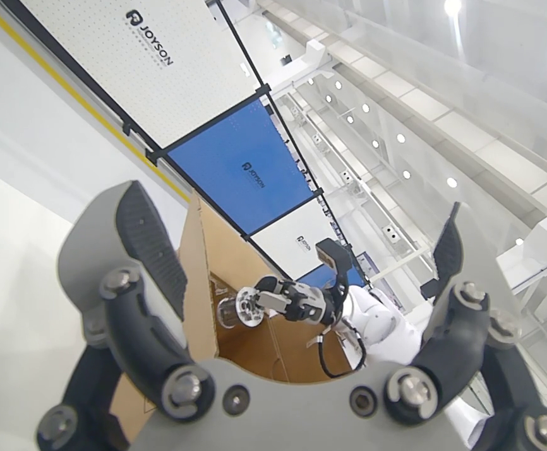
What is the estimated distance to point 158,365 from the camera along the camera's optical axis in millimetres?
95

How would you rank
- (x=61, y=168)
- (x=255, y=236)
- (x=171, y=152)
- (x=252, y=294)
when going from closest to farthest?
(x=252, y=294) < (x=61, y=168) < (x=171, y=152) < (x=255, y=236)

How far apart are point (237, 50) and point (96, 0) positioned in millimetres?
963

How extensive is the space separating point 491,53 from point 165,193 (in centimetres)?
884.9

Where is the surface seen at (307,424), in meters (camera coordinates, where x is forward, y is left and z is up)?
(0.081, -0.009, -0.050)

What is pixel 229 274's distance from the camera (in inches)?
24.07

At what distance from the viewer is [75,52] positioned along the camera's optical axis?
1.99m

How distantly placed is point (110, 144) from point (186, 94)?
2.284ft

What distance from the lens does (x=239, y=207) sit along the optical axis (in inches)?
132.26

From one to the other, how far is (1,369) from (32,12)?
2.41 metres

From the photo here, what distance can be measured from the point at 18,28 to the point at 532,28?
29.715 feet

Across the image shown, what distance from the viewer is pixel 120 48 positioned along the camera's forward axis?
2033 millimetres

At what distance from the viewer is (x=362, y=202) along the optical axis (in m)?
11.08

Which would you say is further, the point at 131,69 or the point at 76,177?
the point at 131,69

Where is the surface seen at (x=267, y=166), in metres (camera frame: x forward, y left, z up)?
(3.046, 0.057, 0.599)

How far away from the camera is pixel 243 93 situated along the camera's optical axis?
244.7 centimetres

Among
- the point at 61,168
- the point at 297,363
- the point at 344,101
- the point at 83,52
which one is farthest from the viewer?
the point at 344,101

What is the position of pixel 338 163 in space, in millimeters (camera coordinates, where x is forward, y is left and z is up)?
(11373, -2514, 2414)

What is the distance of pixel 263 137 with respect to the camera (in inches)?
109.64

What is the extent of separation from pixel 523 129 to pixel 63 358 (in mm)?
9849

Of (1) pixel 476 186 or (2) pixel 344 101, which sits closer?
(1) pixel 476 186

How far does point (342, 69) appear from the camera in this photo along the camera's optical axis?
1107.2 centimetres

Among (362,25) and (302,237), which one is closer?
(302,237)
